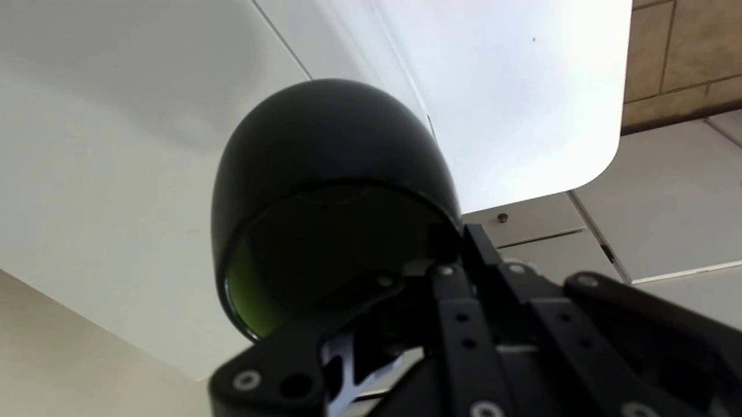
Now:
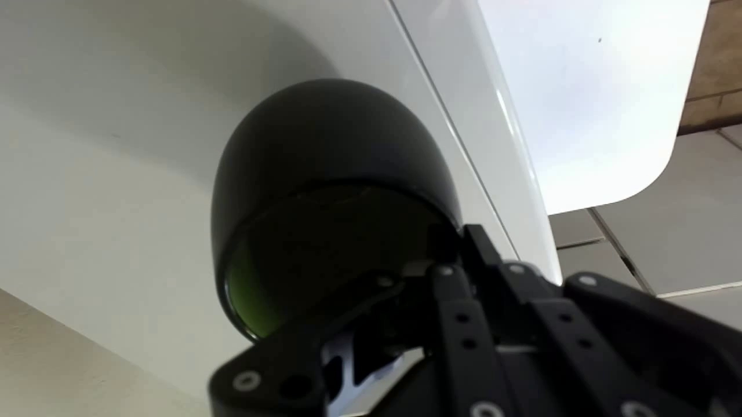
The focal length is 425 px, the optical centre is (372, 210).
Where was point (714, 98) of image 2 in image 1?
[700, 87]
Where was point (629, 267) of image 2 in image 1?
[608, 255]
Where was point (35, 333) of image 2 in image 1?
[36, 311]
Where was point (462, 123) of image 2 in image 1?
hidden
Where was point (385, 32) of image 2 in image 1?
[273, 50]
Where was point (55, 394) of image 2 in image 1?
[55, 365]
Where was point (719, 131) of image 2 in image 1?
[706, 120]
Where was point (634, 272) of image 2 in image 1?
[613, 259]
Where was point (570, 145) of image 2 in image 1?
[518, 137]
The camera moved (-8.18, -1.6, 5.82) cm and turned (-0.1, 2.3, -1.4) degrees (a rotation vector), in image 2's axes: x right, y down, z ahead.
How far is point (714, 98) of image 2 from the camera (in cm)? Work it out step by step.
Same point in image 1: (700, 87)
Lens distortion: small
With the camera's turn undone = (700, 87) rotated by (0.1, -2.3, 1.4) degrees = (677, 97)
Disparity in x = 677 - 714 = -37 px
Pixels from centre = 677 - 372 = 305 px
Depth = (focal length · move right - pixels from centre · move ahead) / disparity = (425 · (-8.18) - 305 · 5.82) / (-37) = (-3476.5 - 1775.1) / (-37) = -5251.6 / (-37) = 141.9 cm
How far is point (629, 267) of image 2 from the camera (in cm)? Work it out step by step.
Same point in image 1: (608, 255)
Lens distortion: small
With the camera's turn undone = (608, 255) rotated by (0.1, -2.3, 1.4) degrees = (585, 259)
Disparity in x = 585 - 629 = -44 px
Pixels from centre = 585 - 372 = 213 px
Depth = (focal length · move right - pixels from centre · move ahead) / disparity = (425 · (-8.18) - 213 · 5.82) / (-44) = (-3476.5 - 1239.66) / (-44) = -4716.16 / (-44) = 107.2 cm
